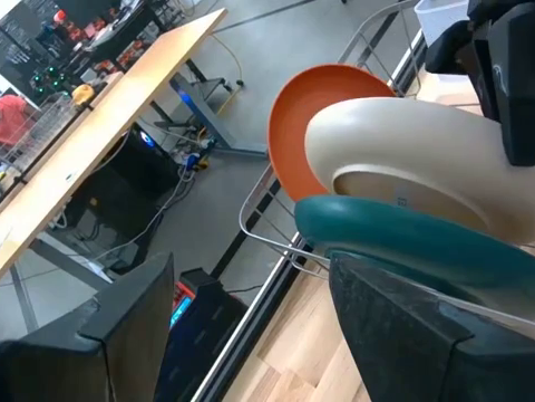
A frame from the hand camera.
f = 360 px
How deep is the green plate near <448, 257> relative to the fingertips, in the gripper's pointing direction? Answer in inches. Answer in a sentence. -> Along where the gripper points, the separation between its tips and the green plate near <448, 257> is 3.5 inches.
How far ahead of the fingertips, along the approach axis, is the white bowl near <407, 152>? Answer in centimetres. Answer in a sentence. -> Along where the gripper points, the separation between its tips and the white bowl near <407, 152> is 11.8 centimetres.
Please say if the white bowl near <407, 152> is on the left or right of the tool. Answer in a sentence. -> The side of the gripper that the white bowl near <407, 152> is on is the right.
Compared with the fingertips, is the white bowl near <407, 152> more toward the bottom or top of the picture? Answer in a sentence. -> The white bowl near <407, 152> is closer to the top edge than the fingertips.
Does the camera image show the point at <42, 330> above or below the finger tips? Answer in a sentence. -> In the camera image, the point at <42, 330> is below the finger tips.
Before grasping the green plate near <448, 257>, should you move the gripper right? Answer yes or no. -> yes
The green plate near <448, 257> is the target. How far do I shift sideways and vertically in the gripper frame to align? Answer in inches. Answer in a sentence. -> In the gripper's own frame, pointing the fingers straight at the green plate near <448, 257> calls for a shift of 4.8 inches right and 1.8 inches down.
